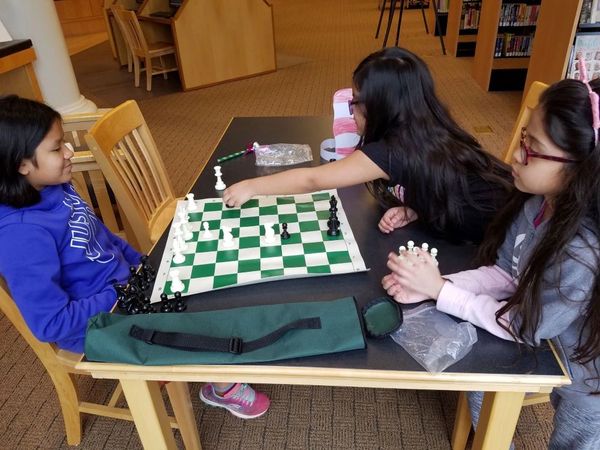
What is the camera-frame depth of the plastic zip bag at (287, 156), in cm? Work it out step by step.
Opposite edges: (254, 156), (312, 153)
Physical span parallel to the image plane ≈ 20.2 cm
Span in pixels = sqrt((312 - 254)^2 + (156 - 153)^2) = 58 px
Focal length ≈ 460 px
Distance from the camera = focal length * physical span / span in pixels = 460 * 20.2 / 58 = 160.2 cm
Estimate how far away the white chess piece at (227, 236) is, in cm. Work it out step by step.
Opposite edges: (227, 226), (228, 248)
Physical span parallel to the image plane ≈ 5.4 cm
Span in pixels = sqrt((228 - 227)^2 + (248 - 226)^2) = 22 px
Distance from the camera = focal length * physical span / span in pixels = 460 * 5.4 / 22 = 112.9 cm
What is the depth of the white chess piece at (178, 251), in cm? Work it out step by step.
Opposite edges: (177, 238), (177, 264)
Physical span parallel to the image plane ≈ 6.1 cm
Span in pixels = 264 - 238 = 26 px
Distance from the camera = focal length * physical span / span in pixels = 460 * 6.1 / 26 = 107.9 cm
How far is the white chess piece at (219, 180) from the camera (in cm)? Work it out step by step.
Opposite edges: (219, 165), (220, 191)
Physical span parallel to the image plane ≈ 7.8 cm
Span in pixels = sqrt((220 - 219)^2 + (191 - 165)^2) = 26 px
Distance from the camera = focal length * physical span / span in pixels = 460 * 7.8 / 26 = 138.0 cm
